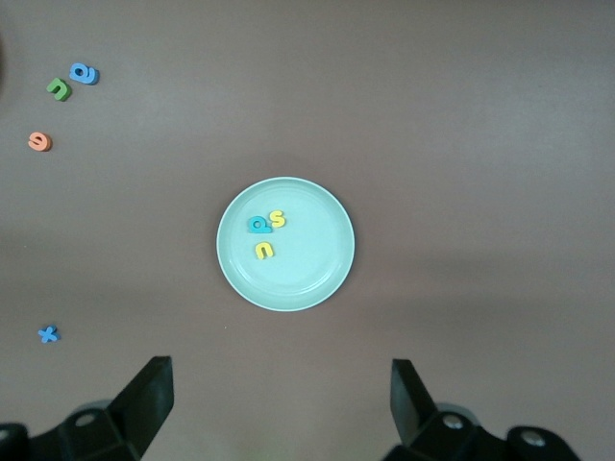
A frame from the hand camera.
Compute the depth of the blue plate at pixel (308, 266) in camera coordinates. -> 0.563m
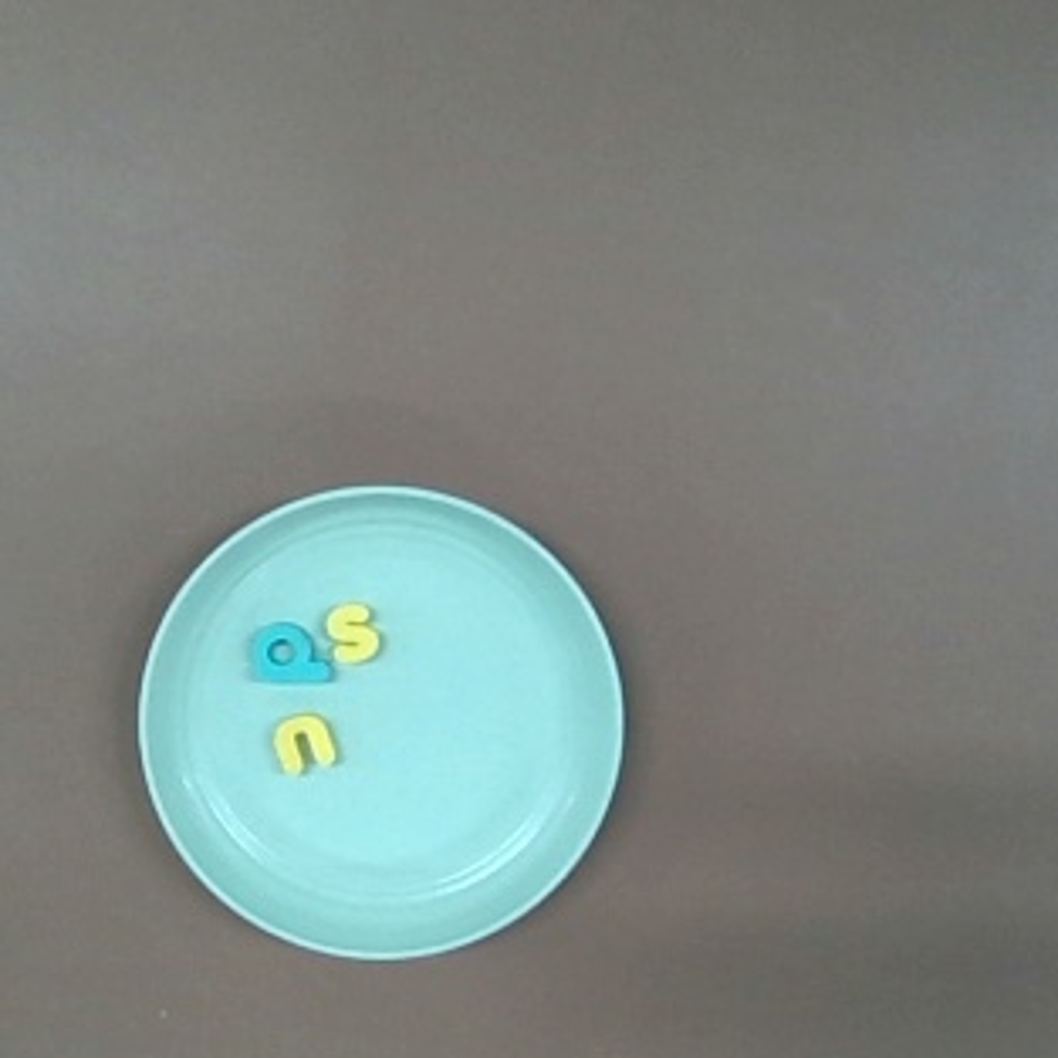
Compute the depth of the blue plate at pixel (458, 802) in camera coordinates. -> 0.564m
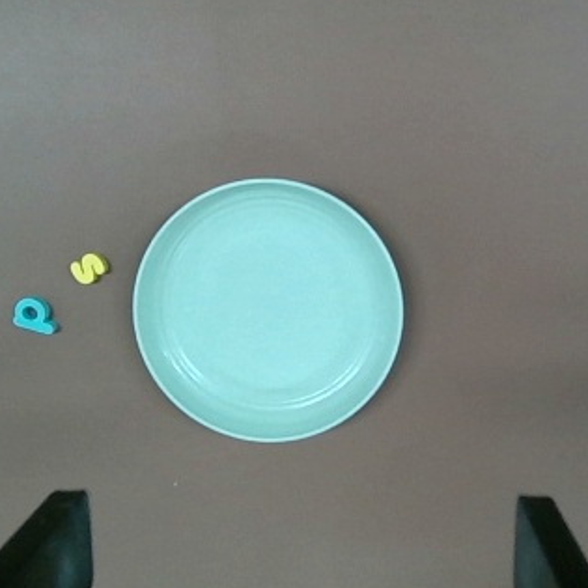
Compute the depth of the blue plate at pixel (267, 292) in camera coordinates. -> 0.550m
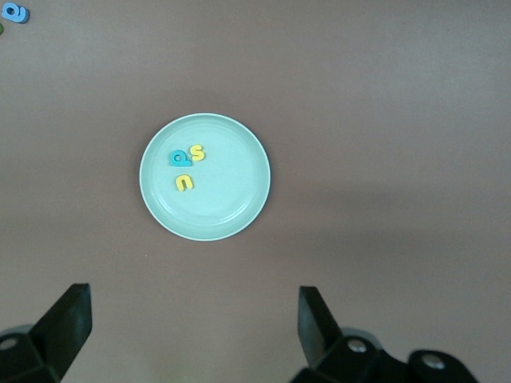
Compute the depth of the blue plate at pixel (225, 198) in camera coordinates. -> 0.563m
